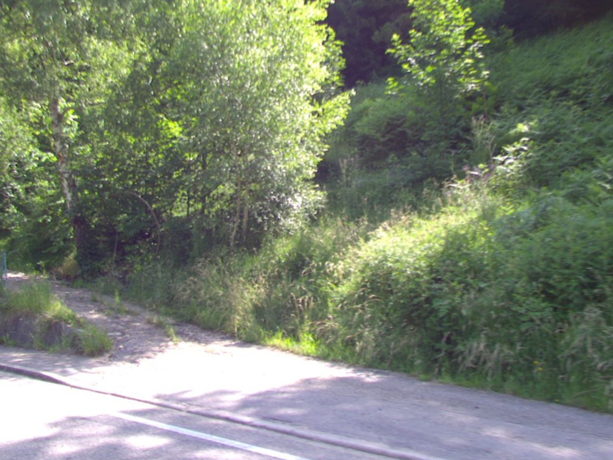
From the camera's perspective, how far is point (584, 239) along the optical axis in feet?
27.5

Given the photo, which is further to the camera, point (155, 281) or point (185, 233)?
point (185, 233)

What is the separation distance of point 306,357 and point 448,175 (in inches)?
364

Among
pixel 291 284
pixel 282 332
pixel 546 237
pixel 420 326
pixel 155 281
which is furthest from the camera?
pixel 155 281

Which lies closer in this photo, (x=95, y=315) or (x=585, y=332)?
(x=585, y=332)

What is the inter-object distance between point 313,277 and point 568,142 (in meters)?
7.63

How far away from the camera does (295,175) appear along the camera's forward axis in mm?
14059

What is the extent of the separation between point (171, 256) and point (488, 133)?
928 cm

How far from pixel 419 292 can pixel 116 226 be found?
34.3ft

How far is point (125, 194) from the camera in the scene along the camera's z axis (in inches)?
694

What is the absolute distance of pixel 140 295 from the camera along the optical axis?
581 inches

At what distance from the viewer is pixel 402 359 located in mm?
9028

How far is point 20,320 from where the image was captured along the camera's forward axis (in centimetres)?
1198

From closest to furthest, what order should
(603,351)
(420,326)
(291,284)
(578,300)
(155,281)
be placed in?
(603,351) → (578,300) → (420,326) → (291,284) → (155,281)

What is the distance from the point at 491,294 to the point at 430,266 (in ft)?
3.27

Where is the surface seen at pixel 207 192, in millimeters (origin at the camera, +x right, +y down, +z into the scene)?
(-2714, -986, 16104)

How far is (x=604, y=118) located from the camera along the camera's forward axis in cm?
1689

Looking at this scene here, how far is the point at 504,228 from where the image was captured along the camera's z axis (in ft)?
34.5

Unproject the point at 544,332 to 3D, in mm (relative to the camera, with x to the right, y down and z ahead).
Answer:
(2978, 1269, 7878)

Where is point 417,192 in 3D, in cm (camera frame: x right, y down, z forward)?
(295, -97, 1678)

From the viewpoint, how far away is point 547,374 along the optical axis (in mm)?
7686

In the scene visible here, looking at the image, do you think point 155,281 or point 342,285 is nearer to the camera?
point 342,285

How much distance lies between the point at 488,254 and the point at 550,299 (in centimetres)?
169
